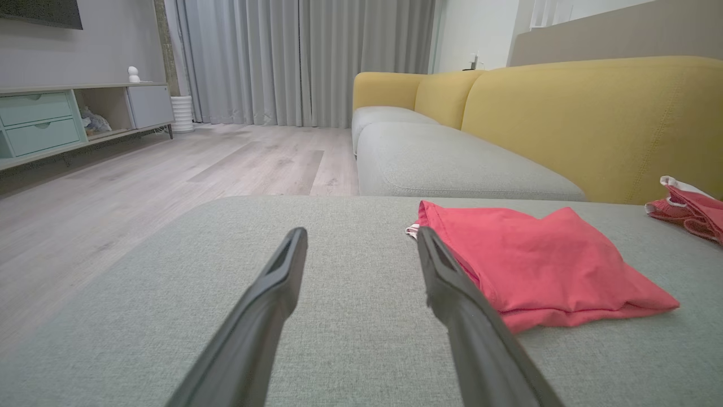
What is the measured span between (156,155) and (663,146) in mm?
2664

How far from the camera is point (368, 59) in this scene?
332.3 cm

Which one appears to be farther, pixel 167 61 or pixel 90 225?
pixel 167 61

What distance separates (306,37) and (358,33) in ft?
2.00

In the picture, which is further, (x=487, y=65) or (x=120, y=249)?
(x=487, y=65)

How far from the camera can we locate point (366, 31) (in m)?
3.20

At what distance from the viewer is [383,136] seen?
3.752ft

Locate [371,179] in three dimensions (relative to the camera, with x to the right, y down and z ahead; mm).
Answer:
(32, -109, 830)

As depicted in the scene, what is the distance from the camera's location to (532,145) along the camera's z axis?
3.218ft

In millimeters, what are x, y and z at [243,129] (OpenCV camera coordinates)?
(-1375, -1012, 3200)

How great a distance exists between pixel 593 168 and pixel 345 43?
3263 millimetres

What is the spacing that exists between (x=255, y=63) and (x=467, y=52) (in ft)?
7.93

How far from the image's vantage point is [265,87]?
337.4 cm

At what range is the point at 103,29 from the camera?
2042 millimetres

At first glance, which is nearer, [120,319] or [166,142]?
[120,319]

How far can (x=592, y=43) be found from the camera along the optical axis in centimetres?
106.8

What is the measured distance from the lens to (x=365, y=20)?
3150mm

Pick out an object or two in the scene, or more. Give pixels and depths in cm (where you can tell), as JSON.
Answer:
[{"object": "red garment", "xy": [542, 265], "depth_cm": 25.4}, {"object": "TV cabinet", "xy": [51, 121]}]
